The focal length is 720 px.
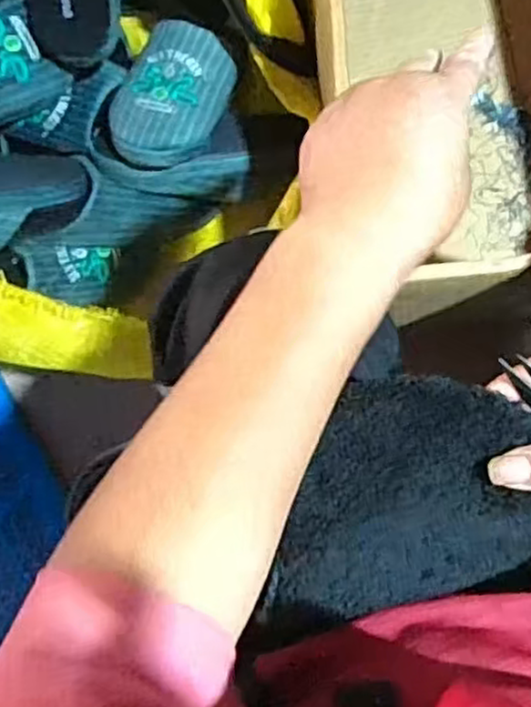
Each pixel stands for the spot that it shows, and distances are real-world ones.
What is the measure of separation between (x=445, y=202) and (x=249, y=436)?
137 millimetres

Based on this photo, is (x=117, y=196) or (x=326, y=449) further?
(x=117, y=196)

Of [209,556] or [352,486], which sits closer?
[209,556]

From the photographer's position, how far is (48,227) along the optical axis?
31.11 inches

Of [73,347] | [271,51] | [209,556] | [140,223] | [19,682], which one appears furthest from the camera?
[140,223]

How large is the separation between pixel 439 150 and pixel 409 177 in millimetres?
21

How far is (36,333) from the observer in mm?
625

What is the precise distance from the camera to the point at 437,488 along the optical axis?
1.168ft

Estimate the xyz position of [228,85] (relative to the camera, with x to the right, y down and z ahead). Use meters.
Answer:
(-0.038, -0.287, 0.770)

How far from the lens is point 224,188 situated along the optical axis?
799mm

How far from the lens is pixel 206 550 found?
0.279 m

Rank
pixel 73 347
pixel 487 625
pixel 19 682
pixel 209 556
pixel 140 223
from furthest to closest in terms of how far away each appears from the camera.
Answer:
1. pixel 140 223
2. pixel 73 347
3. pixel 487 625
4. pixel 209 556
5. pixel 19 682

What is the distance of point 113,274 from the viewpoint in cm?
85.0

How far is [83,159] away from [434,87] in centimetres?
54.7

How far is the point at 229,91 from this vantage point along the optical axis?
30.38 inches

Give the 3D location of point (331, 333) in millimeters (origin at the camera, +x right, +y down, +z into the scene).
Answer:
(28, -8, 302)

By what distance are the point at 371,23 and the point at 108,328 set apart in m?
0.512

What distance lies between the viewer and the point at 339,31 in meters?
0.570

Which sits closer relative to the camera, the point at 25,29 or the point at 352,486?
the point at 352,486

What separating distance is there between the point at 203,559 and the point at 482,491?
15.0 centimetres

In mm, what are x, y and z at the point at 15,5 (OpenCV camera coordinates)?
(-243, -343, 727)

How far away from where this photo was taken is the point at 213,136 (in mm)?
788

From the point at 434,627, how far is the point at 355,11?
0.750m
